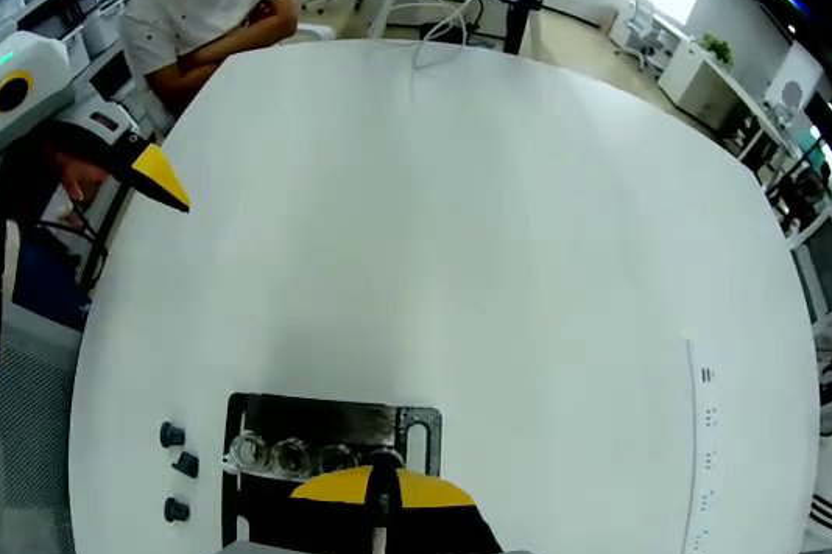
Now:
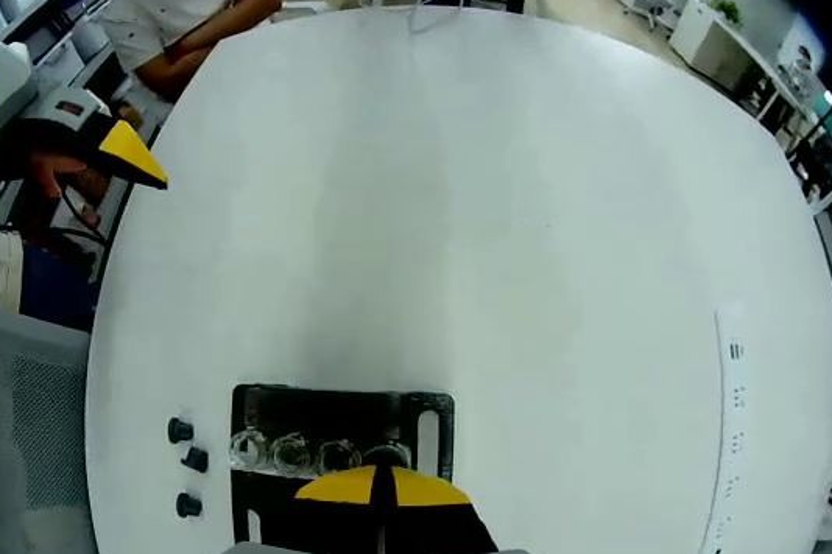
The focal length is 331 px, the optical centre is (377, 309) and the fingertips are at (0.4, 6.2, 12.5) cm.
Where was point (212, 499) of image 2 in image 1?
[201, 505]
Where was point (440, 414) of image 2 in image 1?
[428, 427]
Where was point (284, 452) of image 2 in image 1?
[283, 455]
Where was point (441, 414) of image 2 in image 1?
[429, 427]
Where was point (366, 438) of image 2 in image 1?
[361, 445]
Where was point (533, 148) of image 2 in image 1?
[520, 184]
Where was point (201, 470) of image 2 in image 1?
[192, 475]
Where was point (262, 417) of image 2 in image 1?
[261, 423]
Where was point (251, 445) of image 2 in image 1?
[251, 448]
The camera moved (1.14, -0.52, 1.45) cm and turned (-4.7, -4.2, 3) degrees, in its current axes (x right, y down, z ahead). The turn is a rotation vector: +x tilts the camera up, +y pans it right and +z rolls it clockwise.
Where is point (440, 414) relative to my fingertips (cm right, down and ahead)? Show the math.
Match in image 1: (428, 427)
Lens distortion: too large to triangulate
Depth by eye ≈ 17.3 cm
Right of the camera ≈ 3.4 cm
Down from the camera ≈ 5.8 cm
Offset = (right, down, depth) − fingertips = (3.4, 5.8, 17.3) − (0.4, 6.2, 12.5) = (3.0, -0.4, 4.8) cm
Between the fingers? no
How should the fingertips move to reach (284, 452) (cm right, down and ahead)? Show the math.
Match in image 1: (283, 455)
Lens distortion: large, but it mostly cancels out here
Corrected for the turn = (283, 455) rotated by (4.7, 4.2, -3) degrees = (318, 425)
Parallax in x = 318 − 284 = 34 px
Pixels from centre = 318 − 377 = -59 px
Depth = (focal length × move right − pixels from centre × move ahead) ÷ parallax = (331 × 1.14 − (-59) × 1.45) ÷ 34 = (377.34 − (-85.55)) ÷ 34 = 462.89 ÷ 34 = 13.6 cm
Right of the camera ≈ -4.2 cm
Down from the camera ≈ 6.5 cm
Offset = (right, down, depth) − fingertips = (-4.2, 6.5, 13.6) − (0.4, 6.2, 12.5) = (-4.6, 0.3, 1.1) cm
Between the fingers? maybe
